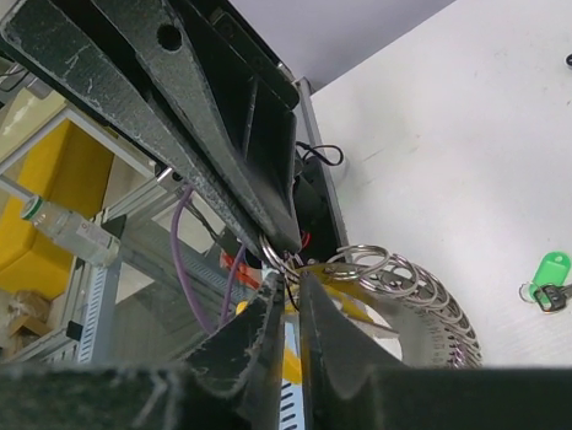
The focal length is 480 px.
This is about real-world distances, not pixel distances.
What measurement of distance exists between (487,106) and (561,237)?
0.647 feet

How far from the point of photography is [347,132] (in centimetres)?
67.2

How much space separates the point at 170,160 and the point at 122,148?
207.0 cm

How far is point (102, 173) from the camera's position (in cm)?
300.9

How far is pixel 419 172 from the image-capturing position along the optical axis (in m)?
0.552

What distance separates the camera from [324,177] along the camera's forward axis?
63.2 cm

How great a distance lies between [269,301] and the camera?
114 mm

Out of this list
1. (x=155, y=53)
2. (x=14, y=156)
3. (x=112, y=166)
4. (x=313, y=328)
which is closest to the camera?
(x=313, y=328)

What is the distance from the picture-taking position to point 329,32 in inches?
30.45

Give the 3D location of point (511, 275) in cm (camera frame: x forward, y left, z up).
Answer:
(42.0, -20.1, -5.4)

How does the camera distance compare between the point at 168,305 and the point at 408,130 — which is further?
the point at 168,305

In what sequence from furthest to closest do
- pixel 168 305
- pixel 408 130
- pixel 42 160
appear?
1. pixel 42 160
2. pixel 168 305
3. pixel 408 130

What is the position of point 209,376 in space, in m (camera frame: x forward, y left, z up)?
(0.072, 0.012, -0.024)

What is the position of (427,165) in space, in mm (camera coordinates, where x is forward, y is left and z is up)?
(550, -164, 57)

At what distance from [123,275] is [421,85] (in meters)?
0.609

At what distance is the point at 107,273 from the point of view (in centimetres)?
84.9

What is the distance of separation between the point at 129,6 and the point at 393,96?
0.547 metres

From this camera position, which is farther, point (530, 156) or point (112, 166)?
point (112, 166)

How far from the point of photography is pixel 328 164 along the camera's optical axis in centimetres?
60.8

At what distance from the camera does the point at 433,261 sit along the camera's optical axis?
0.476 meters

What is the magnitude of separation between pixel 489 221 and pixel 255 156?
358mm

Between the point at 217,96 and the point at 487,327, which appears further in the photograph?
the point at 487,327

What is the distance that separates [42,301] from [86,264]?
1.901 metres
